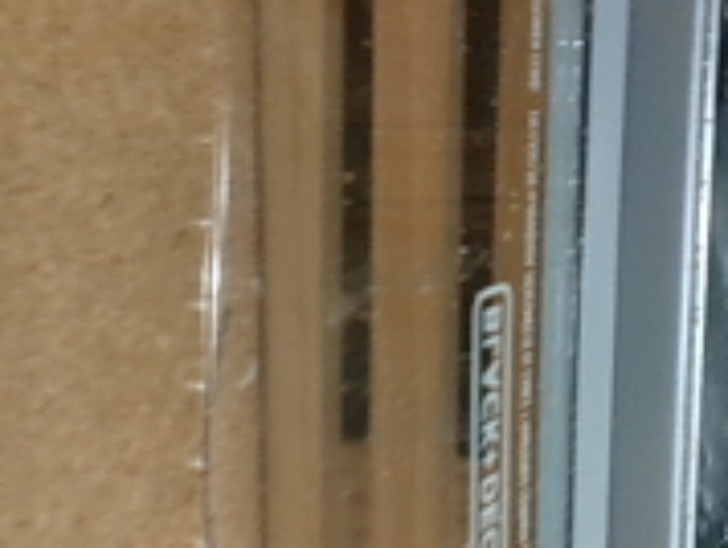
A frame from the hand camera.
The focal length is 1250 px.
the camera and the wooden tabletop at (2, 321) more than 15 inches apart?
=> no
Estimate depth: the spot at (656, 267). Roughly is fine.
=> 9 inches
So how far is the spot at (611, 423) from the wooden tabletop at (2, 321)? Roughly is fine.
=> 4 inches
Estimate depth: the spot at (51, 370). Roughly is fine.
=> 8 inches
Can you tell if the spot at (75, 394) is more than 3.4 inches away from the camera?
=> yes
